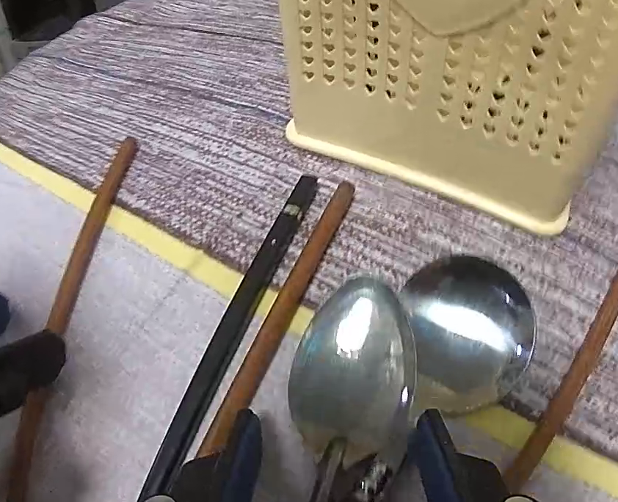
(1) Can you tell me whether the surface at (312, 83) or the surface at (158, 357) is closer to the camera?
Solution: The surface at (158, 357)
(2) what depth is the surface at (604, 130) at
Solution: 12.8 cm
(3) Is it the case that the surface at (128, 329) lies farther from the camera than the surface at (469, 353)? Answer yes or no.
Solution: Yes
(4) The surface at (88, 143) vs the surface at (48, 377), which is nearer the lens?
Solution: The surface at (48, 377)
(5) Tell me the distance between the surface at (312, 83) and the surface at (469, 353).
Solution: 12.5 cm
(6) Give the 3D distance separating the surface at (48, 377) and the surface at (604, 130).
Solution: 20.6 cm
